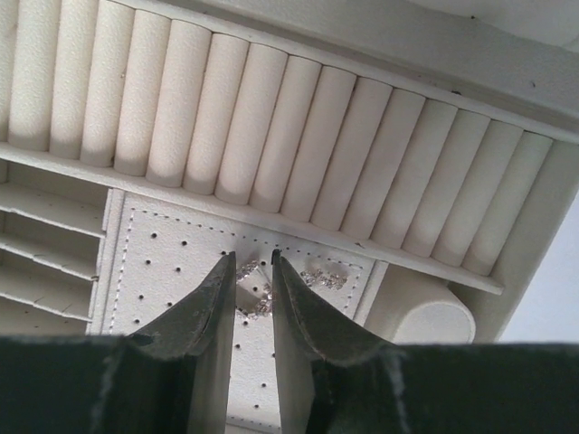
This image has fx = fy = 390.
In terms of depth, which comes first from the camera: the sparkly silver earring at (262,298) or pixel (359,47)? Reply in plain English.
Pixel (359,47).
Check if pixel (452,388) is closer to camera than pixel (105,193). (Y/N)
Y.
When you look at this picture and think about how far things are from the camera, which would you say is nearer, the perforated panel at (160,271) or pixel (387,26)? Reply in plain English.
The nearer one is pixel (387,26).
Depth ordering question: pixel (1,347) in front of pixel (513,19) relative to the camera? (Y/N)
Y.
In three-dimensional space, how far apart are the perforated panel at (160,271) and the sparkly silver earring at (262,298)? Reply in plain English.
1.7 inches or so.
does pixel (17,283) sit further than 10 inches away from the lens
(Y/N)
N.
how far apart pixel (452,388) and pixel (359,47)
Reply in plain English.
Around 4.7 inches, point to point.
